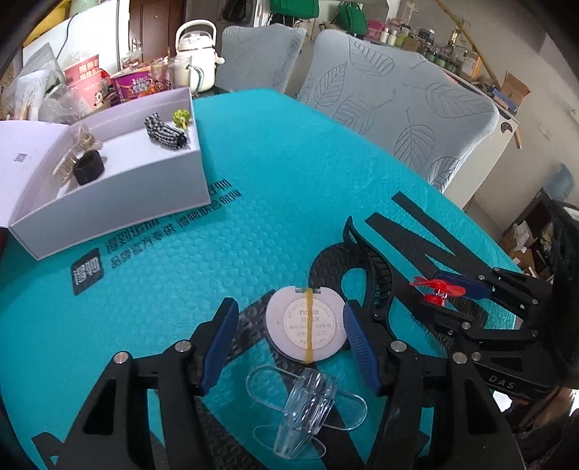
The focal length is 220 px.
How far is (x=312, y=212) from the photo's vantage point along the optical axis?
0.667ft

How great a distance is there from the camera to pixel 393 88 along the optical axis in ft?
1.137

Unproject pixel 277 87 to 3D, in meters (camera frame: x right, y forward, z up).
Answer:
(-0.032, 0.566, 0.490)

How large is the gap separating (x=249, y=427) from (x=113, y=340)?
0.109 meters

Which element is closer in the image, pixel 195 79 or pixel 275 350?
pixel 275 350

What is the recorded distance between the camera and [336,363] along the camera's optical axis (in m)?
0.128

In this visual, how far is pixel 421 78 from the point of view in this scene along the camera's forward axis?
1.016 feet

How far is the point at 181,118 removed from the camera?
0.253m

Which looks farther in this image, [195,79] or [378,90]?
[378,90]

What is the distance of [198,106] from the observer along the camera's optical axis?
0.319 m

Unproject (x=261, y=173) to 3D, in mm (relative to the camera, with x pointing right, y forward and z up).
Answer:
(-28, 226, 75)

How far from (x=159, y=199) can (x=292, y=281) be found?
5.12 inches

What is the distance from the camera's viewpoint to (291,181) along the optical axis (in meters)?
0.225

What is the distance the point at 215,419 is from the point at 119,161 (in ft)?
0.984

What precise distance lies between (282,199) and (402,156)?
32.4 cm

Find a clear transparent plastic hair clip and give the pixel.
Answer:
(307,415)

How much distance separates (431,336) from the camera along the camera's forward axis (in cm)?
14.4

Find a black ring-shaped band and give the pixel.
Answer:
(88, 168)

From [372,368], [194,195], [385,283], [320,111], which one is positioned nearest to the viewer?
[372,368]

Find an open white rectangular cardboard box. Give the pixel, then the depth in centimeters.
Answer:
(119, 199), 14.1 centimeters
